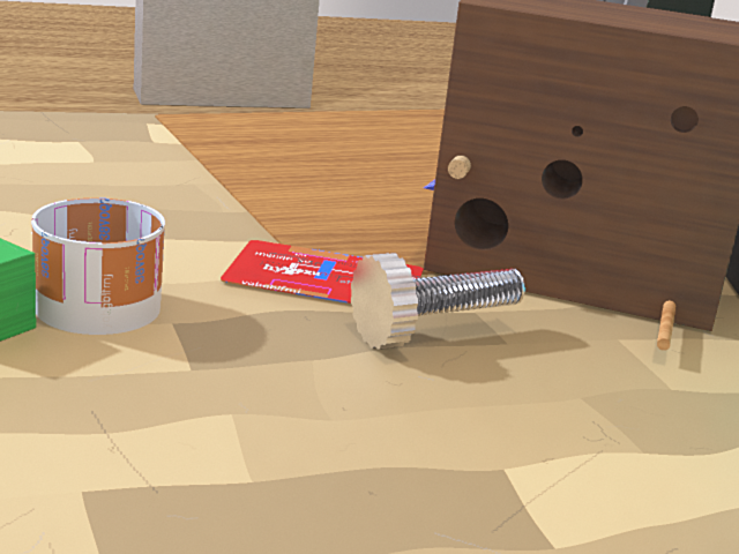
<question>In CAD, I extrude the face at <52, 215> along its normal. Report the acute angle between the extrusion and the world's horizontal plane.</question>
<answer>0°</answer>
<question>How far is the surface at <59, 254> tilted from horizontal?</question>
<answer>90°</answer>
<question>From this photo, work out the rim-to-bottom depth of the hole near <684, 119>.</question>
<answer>6 mm</answer>
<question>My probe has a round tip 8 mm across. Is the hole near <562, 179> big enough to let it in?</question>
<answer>yes</answer>
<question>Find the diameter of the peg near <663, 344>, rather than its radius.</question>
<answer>5 mm</answer>
